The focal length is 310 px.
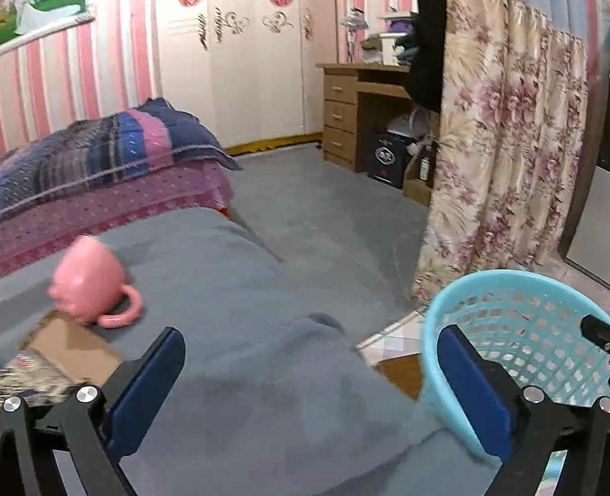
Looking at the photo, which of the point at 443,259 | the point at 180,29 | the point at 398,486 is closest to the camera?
the point at 398,486

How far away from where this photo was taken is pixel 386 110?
187.2 cm

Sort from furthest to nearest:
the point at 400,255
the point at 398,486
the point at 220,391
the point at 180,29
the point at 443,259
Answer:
the point at 180,29
the point at 400,255
the point at 443,259
the point at 220,391
the point at 398,486

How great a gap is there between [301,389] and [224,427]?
6.4 cm

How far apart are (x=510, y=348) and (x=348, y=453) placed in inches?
11.70

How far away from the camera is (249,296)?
29.5cm

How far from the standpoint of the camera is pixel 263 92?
7.667ft

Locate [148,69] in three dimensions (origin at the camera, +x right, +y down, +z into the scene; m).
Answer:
(-1.442, -1.628, 2.231)

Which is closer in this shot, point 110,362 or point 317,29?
point 110,362

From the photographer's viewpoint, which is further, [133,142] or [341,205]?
[341,205]

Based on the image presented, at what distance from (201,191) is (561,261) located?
163.6cm

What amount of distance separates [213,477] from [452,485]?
0.505ft

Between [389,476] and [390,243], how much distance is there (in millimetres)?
1227

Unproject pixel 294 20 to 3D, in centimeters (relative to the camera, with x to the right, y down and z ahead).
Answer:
(-9.2, -193.3, 212.4)

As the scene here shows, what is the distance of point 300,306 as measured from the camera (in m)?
0.29

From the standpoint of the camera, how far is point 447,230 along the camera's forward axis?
2.409 feet

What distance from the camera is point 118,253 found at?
34.7 centimetres

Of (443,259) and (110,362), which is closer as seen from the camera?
(110,362)

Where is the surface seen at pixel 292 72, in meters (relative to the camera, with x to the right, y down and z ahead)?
(-0.112, -1.506, 2.370)

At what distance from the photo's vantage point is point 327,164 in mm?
2205

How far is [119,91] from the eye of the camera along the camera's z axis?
218.2 centimetres

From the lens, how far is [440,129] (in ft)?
2.09

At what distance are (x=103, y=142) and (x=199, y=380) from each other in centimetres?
105.5
